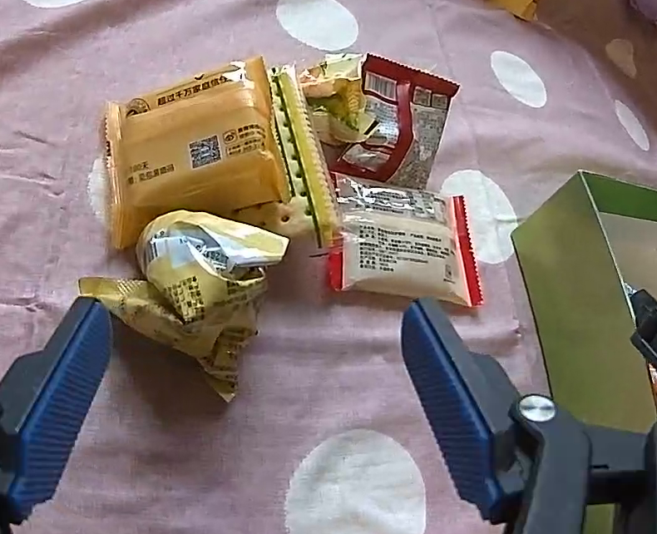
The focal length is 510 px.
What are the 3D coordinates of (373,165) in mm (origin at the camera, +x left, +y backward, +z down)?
(-26, -287, -57)

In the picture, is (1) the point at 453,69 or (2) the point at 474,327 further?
(1) the point at 453,69

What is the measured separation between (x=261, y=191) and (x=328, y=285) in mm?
63

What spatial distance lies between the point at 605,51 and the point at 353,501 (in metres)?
0.675

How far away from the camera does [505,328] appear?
292 mm

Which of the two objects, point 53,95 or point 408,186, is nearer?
point 53,95

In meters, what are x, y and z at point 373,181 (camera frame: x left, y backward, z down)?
(-0.026, -0.287, -0.048)

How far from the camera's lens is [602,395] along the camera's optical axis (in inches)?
9.69

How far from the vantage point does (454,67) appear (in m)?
0.397

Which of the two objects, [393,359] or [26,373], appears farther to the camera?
[393,359]

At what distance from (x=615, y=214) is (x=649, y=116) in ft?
1.225

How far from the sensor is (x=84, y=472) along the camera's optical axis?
0.173 m

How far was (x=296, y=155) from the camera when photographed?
247 millimetres

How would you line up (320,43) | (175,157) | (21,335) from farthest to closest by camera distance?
(320,43), (175,157), (21,335)

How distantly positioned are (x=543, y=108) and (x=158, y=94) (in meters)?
0.354

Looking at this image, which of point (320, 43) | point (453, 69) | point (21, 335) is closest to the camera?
point (21, 335)

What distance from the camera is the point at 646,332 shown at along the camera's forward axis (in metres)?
0.194

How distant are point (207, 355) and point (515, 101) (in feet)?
1.147

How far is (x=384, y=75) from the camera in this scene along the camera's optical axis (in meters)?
0.287

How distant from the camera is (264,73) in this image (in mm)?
238

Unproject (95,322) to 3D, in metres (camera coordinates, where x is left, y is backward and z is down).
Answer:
(0.050, -0.103, 0.014)

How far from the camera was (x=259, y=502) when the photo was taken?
0.646ft

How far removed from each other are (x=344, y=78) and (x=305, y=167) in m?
0.067
